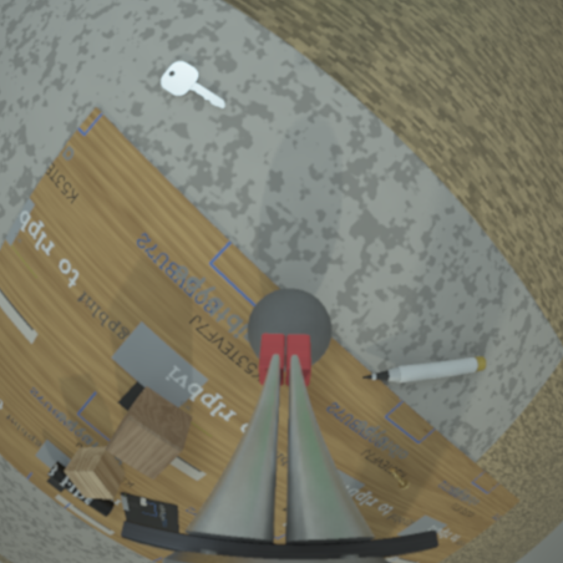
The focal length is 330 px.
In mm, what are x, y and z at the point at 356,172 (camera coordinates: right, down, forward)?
(45, -64, 182)

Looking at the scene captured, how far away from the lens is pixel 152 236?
0.182m

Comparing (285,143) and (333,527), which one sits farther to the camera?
(285,143)

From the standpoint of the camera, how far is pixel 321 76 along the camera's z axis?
16.7cm

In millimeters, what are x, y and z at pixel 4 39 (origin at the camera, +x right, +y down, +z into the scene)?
(-222, -182, 137)

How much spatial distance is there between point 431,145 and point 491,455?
1739 millimetres

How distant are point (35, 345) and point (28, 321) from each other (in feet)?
0.061

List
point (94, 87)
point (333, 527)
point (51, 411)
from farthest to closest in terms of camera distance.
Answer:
point (51, 411) → point (94, 87) → point (333, 527)

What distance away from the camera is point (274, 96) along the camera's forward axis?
6.64 inches

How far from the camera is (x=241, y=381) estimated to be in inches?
8.13

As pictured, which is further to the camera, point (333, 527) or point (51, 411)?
point (51, 411)

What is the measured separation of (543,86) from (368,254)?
1.715 metres

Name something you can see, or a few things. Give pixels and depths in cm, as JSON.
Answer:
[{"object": "cube", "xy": [95, 472], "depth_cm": 18.7}, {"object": "marker", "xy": [431, 370], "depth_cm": 20.3}, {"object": "block", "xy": [150, 434], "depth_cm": 17.0}, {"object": "key", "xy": [187, 84], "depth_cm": 16.1}, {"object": "card", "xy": [151, 512], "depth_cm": 23.5}, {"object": "ball", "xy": [290, 319], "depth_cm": 15.4}]

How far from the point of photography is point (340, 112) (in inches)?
6.81

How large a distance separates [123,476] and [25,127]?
277 mm

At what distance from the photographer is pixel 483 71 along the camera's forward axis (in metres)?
0.987

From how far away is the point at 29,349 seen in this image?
0.635ft

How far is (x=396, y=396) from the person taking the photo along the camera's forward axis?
8.58 inches
